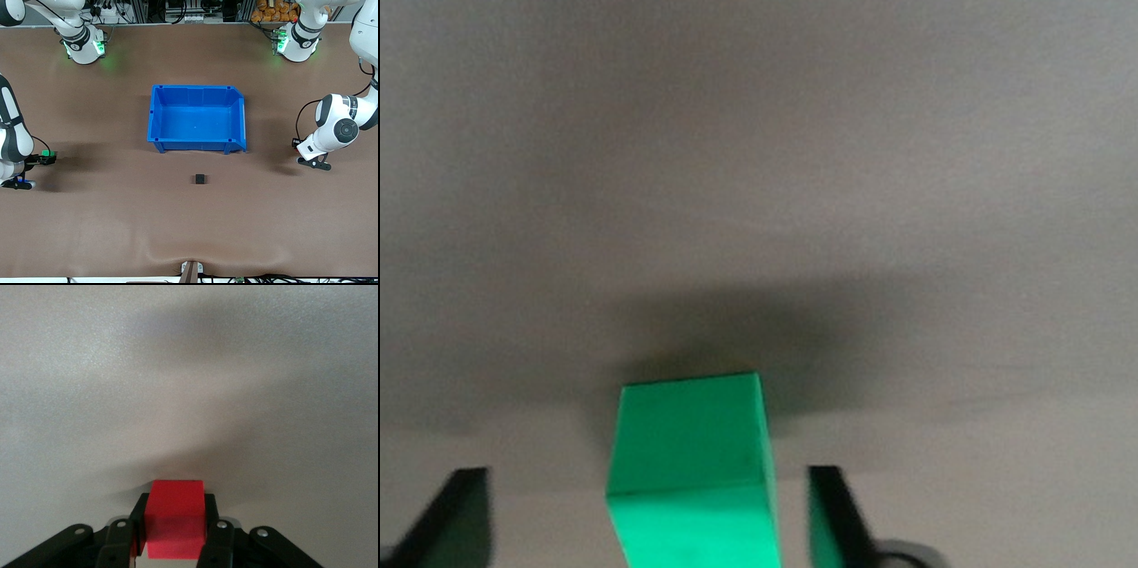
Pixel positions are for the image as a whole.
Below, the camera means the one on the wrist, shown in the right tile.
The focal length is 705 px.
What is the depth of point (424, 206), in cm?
15.5
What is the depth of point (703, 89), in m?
0.14
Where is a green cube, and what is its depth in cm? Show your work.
Location: (691, 496)
Edge pixels: (607, 489), (775, 477)
Apparent span = sqrt((775 - 607)^2 + (489 - 477)^2) = 168 px
Actual span ≈ 3.7 cm
Distance = focal length * actual span / apparent span = 705 * 3.7 / 168 = 15.5 cm
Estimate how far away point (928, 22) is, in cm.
13.0
